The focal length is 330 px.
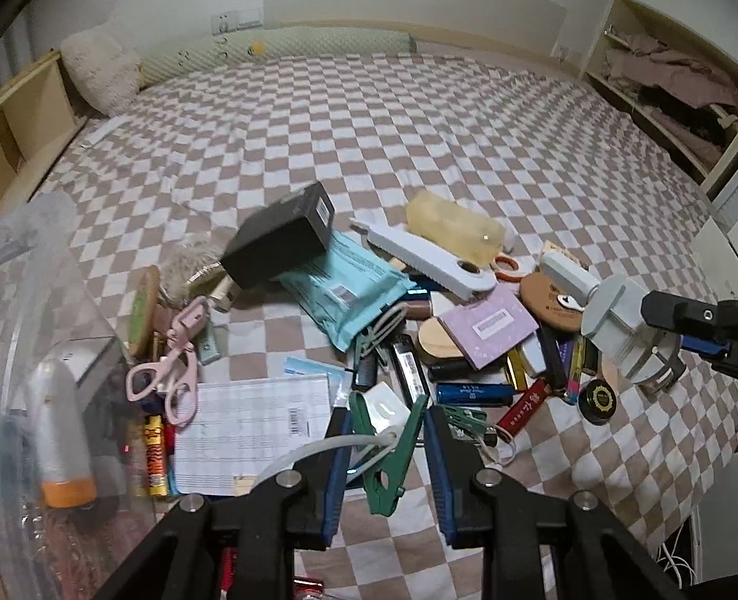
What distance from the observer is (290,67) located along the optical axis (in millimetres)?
720

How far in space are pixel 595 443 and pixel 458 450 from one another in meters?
0.30

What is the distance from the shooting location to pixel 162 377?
0.796 feet

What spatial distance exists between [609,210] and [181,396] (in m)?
0.73

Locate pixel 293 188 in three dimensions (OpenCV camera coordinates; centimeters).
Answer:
(-10.8, -16.0, 43.5)

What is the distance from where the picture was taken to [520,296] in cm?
34.0

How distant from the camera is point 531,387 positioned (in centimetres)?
29.1

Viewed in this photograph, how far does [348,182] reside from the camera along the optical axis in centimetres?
44.6

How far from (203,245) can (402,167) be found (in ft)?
1.02

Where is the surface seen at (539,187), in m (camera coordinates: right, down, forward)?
(0.299, -0.209, 0.497)

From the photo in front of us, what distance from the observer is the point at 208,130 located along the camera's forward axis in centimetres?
52.4

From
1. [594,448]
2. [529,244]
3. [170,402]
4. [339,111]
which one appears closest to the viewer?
[170,402]

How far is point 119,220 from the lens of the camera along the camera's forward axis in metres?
0.39

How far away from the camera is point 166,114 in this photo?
0.56 metres

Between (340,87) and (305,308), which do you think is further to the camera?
(340,87)

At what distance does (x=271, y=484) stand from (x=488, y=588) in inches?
2.27

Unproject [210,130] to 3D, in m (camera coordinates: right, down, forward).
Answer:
(-0.315, -0.344, 0.525)

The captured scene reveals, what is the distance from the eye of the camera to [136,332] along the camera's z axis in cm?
26.0

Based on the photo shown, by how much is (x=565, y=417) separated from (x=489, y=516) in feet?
0.95

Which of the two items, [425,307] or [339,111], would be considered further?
[339,111]

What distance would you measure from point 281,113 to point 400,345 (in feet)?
1.75

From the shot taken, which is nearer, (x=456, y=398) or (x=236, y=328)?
(x=456, y=398)

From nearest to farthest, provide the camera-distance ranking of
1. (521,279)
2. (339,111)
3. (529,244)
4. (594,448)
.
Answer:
1. (594,448)
2. (521,279)
3. (529,244)
4. (339,111)
